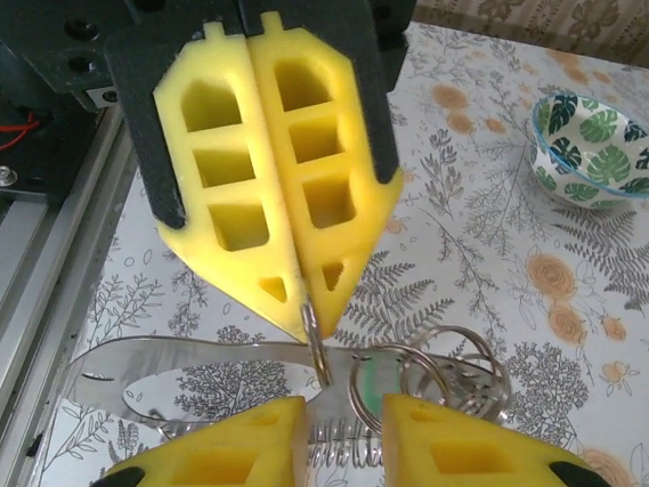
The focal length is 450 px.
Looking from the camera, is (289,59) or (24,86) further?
(24,86)

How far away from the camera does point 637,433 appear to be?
27.6 cm

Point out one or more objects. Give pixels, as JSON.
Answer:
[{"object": "keyring", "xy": [120, 356]}]

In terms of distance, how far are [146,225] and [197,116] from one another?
0.23m

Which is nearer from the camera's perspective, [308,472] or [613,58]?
[308,472]

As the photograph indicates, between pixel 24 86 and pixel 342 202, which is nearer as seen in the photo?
pixel 342 202

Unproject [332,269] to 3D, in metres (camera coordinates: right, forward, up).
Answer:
(0.002, 0.095, -0.006)

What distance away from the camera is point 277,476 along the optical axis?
6.2 centimetres

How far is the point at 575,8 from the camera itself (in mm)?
603

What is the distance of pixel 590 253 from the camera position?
0.36m

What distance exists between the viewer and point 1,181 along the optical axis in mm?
291

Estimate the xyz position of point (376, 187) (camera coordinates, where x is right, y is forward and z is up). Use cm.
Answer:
(1.1, 9.4, 1.2)

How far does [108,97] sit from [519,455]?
12.9 cm

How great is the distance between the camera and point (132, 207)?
0.31 meters

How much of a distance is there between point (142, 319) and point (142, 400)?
0.05 meters

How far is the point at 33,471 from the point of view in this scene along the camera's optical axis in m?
0.21

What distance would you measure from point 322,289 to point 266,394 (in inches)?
7.11

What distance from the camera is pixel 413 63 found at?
19.00 inches
